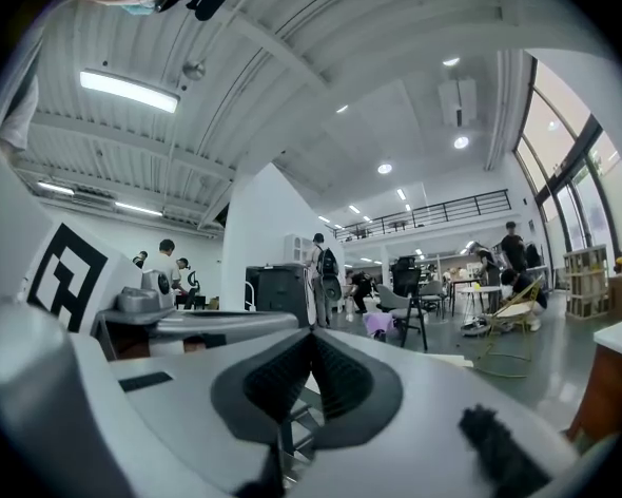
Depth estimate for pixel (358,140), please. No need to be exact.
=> Pixel (358,140) sits about 5.0 meters away.
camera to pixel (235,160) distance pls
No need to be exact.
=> Roughly 2.1 meters.
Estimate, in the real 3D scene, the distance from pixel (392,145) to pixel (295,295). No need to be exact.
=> My estimate is 6.3 meters.
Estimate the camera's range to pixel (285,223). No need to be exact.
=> Estimated at 3.5 meters.
